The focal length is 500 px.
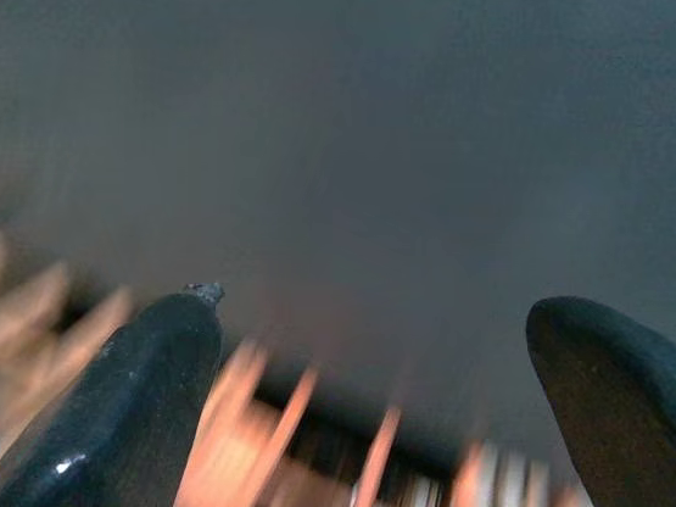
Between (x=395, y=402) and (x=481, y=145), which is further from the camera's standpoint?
(x=395, y=402)

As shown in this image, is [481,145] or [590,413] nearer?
[590,413]

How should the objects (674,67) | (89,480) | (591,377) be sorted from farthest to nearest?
(674,67)
(591,377)
(89,480)

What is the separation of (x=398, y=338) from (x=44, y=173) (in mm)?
179

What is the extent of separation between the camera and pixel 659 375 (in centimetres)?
6.6

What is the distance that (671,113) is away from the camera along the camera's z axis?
0.14m

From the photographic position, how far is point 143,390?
0.06m

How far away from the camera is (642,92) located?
0.455 feet

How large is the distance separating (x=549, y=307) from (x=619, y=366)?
22 mm

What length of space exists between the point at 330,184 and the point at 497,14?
3.11 inches

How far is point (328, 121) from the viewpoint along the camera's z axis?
0.17 meters

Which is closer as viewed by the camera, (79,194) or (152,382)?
(152,382)

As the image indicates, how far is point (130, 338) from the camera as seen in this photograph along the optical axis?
0.233ft

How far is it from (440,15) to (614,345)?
0.11 metres

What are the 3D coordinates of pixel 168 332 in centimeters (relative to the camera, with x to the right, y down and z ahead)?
(-2.5, 1.2, 7.4)

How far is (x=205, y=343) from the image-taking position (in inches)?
3.42

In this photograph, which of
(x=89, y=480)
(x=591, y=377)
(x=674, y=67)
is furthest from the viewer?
(x=674, y=67)

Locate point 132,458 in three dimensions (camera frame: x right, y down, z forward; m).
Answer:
(-0.025, 0.025, 0.060)

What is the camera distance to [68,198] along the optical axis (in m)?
0.23

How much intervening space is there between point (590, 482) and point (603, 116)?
10.8 cm

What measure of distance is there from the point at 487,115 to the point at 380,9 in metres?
0.04

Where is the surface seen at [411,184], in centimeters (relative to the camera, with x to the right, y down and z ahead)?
(2.6, -2.4, 17.7)

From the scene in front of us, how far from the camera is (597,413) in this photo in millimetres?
76
